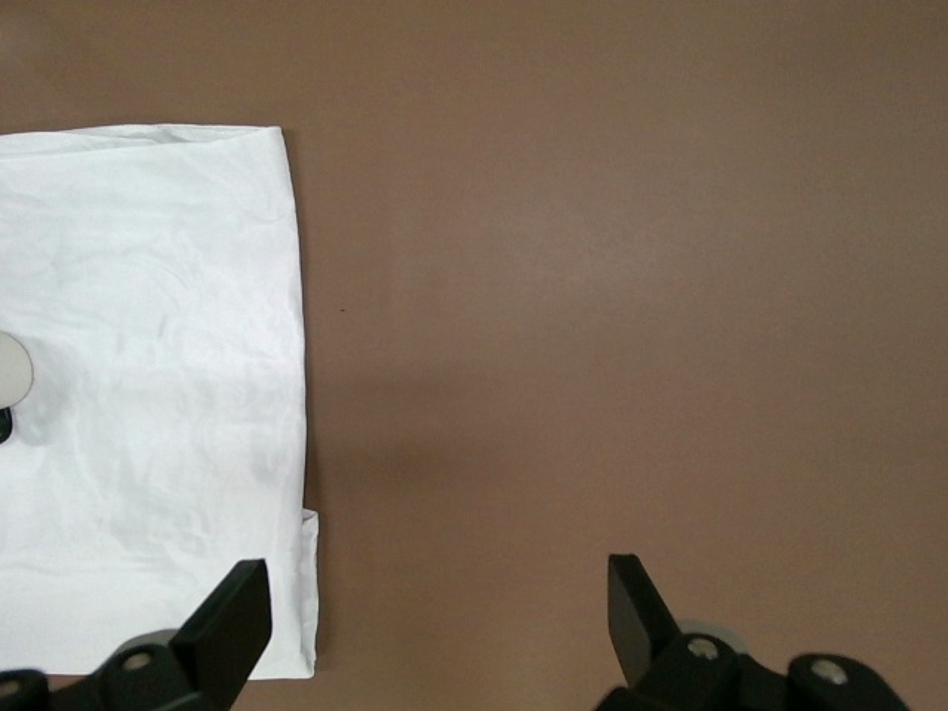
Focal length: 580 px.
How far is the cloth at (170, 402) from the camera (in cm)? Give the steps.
Actual size ~ 31.1 cm
Edges: (21, 402), (304, 402)
Size in pixels = 304 - 21 = 283 px
Depth = focal length * actual size / size in pixels = 580 * 31.1 / 283 = 63.7 cm
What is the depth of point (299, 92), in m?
0.591
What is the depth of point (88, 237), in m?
0.602
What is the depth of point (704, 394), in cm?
60.6
